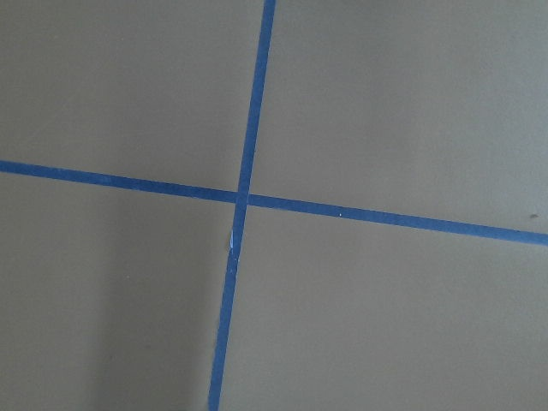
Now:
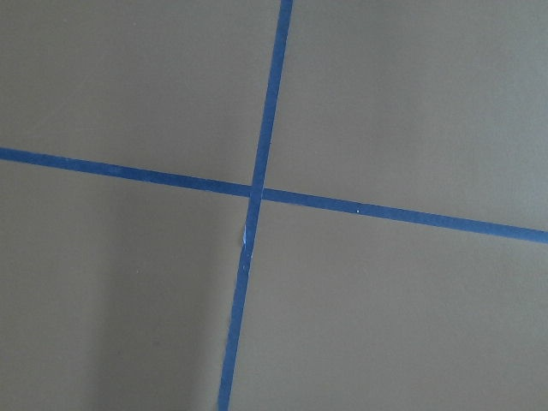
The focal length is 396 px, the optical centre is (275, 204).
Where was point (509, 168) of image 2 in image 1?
[485, 170]
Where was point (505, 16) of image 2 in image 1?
[478, 26]
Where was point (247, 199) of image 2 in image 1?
[234, 204]
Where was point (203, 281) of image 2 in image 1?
[192, 285]
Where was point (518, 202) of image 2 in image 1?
[495, 203]
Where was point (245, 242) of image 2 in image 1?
[232, 247]
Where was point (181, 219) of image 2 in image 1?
[170, 225]
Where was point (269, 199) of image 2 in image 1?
[254, 205]
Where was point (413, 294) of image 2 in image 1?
[396, 294]
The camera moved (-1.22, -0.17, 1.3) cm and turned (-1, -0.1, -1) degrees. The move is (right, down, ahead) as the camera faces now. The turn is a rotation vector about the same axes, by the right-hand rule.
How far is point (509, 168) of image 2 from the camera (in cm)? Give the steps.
In image 1: (485, 170)
Lens distortion: small
With the camera's turn undone = (485, 170) rotated by (1, 0.1, 1) degrees = (487, 167)
Parallax in x = 487 - 509 = -22 px
Pixels from centre = 487 - 275 = 212 px
Depth = (focal length * move right - pixels from centre * move ahead) / parallax = (396 * (-1.22) - 212 * 1.3) / (-22) = (-483.12 - 275.6) / (-22) = -758.72 / (-22) = 34.5 cm
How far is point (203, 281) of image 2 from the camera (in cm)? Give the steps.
In image 1: (192, 285)
Lens distortion: small
With the camera's turn undone = (192, 285) rotated by (1, 0.1, 1) degrees = (192, 276)
Parallax in x = 192 - 203 = -11 px
Pixels from centre = 192 - 275 = -83 px
Depth = (focal length * move right - pixels from centre * move ahead) / parallax = (396 * (-1.22) - (-83) * 1.3) / (-11) = (-483.12 - (-107.9)) / (-11) = -375.22 / (-11) = 34.1 cm
